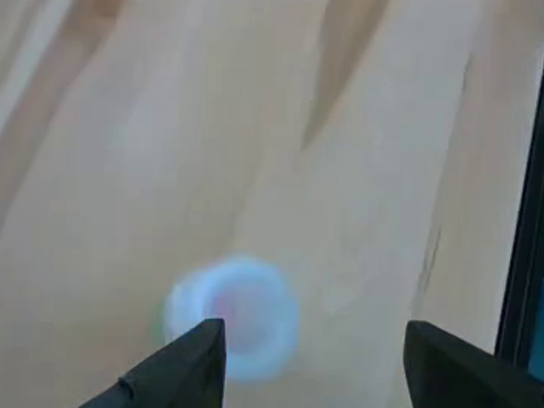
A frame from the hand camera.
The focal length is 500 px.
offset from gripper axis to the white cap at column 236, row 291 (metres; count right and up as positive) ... [-0.027, -0.021]
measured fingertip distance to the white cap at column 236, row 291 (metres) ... 0.085
